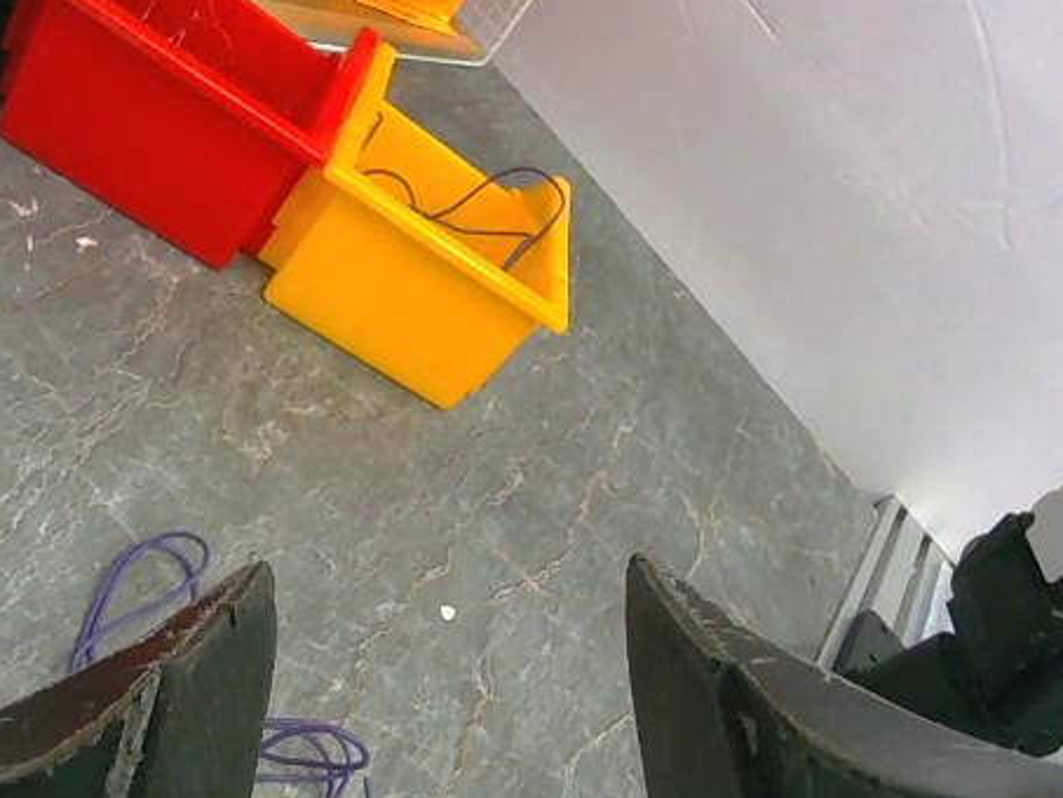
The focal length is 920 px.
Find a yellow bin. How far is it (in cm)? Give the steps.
Position in the image: (418, 296)
Opposite edges: (320, 169), (566, 321)
Size in the image = sqrt((566 - 320)**2 + (321 - 169)**2) = 289 px
Real size ~ 11.7 cm
Depth = focal length * real size / size in the image = 920 * 11.7 / 289 = 37.2 cm
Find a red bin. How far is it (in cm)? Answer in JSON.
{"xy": [158, 90], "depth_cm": 34.0}
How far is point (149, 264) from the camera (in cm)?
37.4
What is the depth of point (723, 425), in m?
0.63
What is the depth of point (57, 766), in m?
0.07
